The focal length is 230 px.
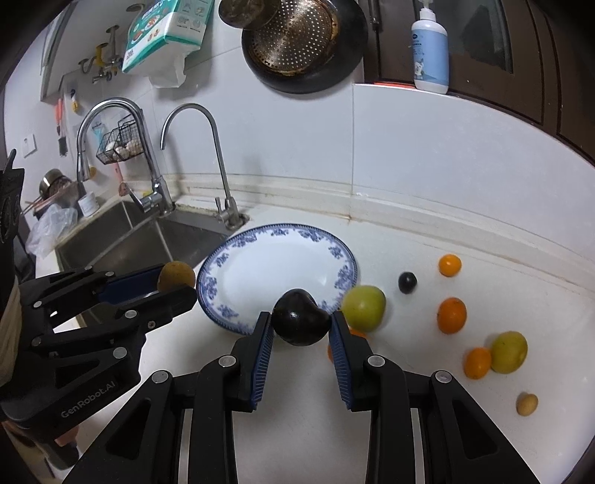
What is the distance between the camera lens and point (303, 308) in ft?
0.354

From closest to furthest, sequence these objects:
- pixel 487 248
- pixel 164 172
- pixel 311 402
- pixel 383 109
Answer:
pixel 311 402
pixel 383 109
pixel 487 248
pixel 164 172

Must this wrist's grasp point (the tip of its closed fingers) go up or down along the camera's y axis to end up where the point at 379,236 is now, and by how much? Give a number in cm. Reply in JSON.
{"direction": "up", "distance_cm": 7.0}

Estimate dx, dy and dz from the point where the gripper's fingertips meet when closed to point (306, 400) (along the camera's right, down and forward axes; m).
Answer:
(0.004, 0.095, 0.051)

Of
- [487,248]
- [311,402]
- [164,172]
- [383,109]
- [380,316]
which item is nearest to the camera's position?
[311,402]

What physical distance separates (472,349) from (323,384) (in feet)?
0.580

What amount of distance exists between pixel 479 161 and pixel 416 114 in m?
0.125

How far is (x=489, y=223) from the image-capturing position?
0.976 ft

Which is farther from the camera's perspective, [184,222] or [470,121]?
[184,222]

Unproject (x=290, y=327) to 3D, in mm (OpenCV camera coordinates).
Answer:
(-5, 34, 106)

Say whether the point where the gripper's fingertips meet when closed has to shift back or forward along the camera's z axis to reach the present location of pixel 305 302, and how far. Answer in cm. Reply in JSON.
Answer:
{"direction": "back", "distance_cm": 1.9}

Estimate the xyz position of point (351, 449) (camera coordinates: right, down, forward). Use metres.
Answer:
(0.043, 0.163, 0.139)

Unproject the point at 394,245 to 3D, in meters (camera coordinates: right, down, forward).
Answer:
(0.151, -0.018, 0.351)

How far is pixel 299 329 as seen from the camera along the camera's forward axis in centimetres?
10.4

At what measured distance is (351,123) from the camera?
326 mm

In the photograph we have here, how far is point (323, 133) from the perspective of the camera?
14.09 inches

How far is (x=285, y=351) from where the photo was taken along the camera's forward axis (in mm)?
223

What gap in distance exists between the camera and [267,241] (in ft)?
1.212

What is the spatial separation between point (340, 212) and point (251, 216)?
0.586ft

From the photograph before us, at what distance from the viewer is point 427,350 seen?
205 mm

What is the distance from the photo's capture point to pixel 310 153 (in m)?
0.394

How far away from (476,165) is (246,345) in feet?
1.287

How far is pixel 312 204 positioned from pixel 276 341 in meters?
0.292

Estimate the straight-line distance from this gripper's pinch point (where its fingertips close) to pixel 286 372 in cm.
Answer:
10.8

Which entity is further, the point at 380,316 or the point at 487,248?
the point at 487,248

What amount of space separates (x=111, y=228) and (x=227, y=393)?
77.2 centimetres

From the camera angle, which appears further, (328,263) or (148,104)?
(148,104)
